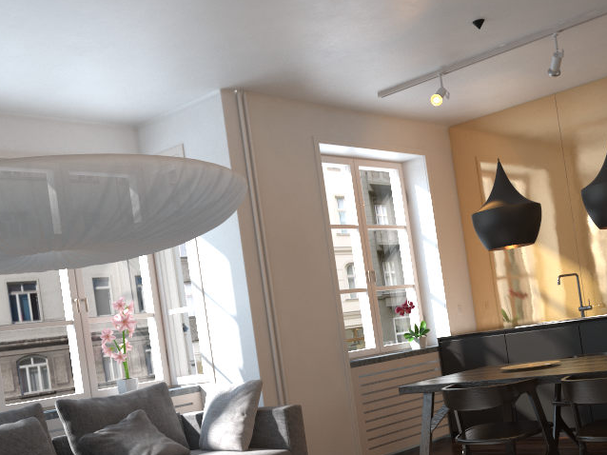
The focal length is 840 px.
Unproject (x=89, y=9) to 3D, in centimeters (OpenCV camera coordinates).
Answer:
(-105, -106, 429)

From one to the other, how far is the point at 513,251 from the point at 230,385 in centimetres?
335

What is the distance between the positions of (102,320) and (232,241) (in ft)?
3.59

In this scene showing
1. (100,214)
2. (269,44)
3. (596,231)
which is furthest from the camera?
(596,231)

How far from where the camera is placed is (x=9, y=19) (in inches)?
168

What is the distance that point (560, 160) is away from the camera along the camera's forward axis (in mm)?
7199

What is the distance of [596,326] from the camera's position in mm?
6235

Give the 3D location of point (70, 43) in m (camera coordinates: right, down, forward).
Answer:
(-1.25, -0.98, 4.68)

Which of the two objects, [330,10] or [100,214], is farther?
[330,10]

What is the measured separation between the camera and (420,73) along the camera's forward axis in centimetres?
615

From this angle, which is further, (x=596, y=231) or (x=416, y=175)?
(x=416, y=175)

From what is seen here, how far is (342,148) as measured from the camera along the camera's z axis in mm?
6805

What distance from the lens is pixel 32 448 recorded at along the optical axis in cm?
442

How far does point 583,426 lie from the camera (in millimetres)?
4161

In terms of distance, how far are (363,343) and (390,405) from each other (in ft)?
149

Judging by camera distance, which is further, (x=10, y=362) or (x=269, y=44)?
(x=10, y=362)

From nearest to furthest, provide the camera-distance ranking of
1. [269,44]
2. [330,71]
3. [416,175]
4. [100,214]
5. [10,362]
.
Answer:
[100,214] < [269,44] < [330,71] < [416,175] < [10,362]

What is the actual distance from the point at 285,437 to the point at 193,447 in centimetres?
86

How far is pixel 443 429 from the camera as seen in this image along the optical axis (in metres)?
7.01

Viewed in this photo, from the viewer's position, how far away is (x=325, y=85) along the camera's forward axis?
6.10 meters

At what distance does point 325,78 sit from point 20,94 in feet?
6.59

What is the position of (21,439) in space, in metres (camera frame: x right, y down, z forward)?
(-1.51, 1.13, 4.41)

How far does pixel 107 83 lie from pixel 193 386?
2147 millimetres
